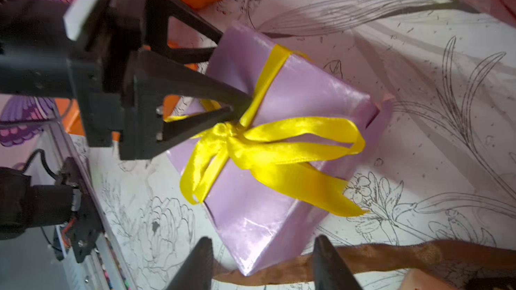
- How far forward, along the gripper's axis, is the yellow ribbon located at (x=275, y=160) from the tips of the jaws? Reply in plain English.
- 0.053 m ahead.
- How far forward, along the gripper's axis, is the lilac gift box located at (x=266, y=224) from the tips of the jaws? Reply in plain English.
- 0.041 m ahead.
- sideways and vertical correction to aim the gripper at the yellow ribbon located at (x=275, y=160)? Reply in plain English.
- Shift 0.008 m to the right and 0.002 m up.
- is it lined up with the lilac gift box located at (x=266, y=224) within 0.014 m or not
- no
